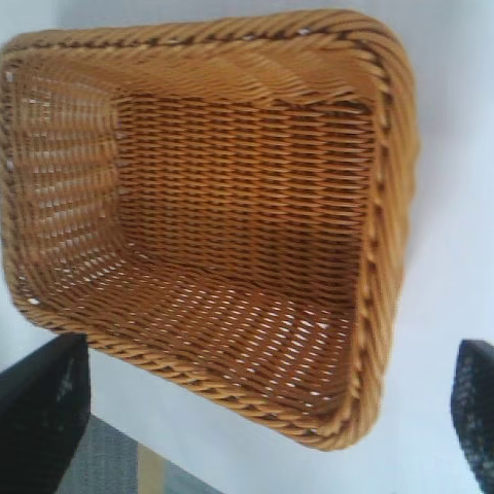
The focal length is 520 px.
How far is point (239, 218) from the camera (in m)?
0.336
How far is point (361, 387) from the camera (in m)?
0.217
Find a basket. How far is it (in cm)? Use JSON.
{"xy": [383, 206], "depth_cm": 19.8}
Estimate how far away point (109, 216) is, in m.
0.391
